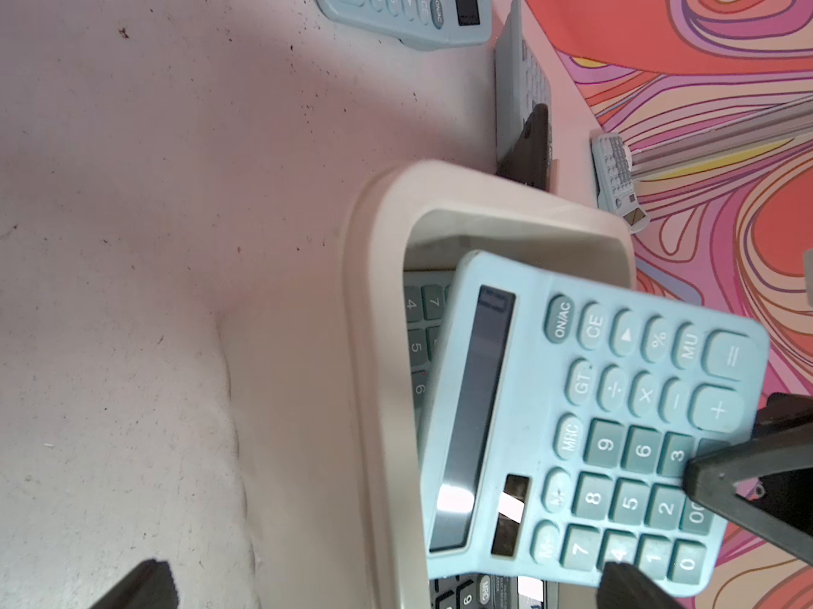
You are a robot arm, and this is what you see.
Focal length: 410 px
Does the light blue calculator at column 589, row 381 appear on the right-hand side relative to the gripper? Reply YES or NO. YES
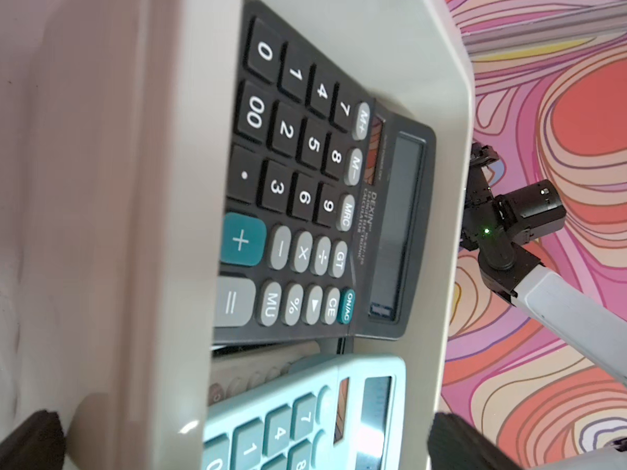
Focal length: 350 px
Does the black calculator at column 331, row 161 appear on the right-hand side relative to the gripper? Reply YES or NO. YES
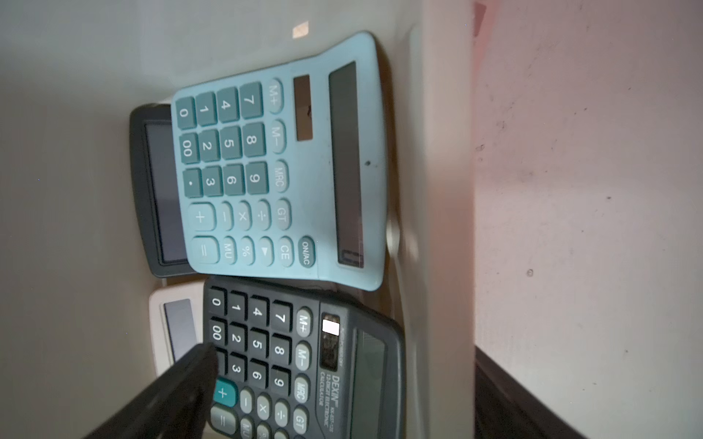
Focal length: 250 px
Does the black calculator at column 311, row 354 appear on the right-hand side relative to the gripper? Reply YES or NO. NO
